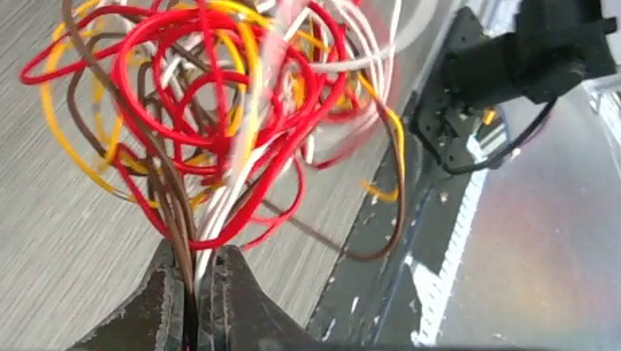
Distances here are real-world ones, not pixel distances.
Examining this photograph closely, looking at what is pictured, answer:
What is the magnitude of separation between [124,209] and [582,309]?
595 mm

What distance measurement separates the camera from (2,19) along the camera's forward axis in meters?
0.30

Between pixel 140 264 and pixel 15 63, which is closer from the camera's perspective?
pixel 15 63

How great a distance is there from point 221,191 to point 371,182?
1.236 feet

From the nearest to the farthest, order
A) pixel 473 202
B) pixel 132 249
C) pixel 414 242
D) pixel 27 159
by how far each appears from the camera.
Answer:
pixel 27 159 < pixel 132 249 < pixel 414 242 < pixel 473 202

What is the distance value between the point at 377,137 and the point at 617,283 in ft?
1.57

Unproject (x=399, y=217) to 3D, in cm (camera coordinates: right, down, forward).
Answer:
(7.2, 3.5, 50.6)

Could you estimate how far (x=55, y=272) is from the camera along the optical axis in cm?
29.3

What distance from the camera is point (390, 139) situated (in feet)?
1.73

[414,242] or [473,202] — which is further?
[473,202]

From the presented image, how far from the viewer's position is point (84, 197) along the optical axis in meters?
0.31

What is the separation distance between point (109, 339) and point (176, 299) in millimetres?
25

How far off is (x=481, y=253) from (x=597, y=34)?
21.9cm

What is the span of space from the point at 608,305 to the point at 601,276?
0.04 metres

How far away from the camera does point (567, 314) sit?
70.3 centimetres

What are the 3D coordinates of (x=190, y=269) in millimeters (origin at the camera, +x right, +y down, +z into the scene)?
(-25, 20, 120)

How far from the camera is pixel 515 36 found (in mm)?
555

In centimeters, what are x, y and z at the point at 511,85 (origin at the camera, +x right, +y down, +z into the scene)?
(18.0, -8.2, 56.9)

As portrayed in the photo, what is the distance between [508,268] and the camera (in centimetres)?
62.8

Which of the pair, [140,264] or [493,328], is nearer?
[140,264]

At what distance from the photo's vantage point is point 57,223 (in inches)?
11.76

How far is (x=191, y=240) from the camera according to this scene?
12.7cm

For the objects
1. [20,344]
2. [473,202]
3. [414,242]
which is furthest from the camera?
[473,202]
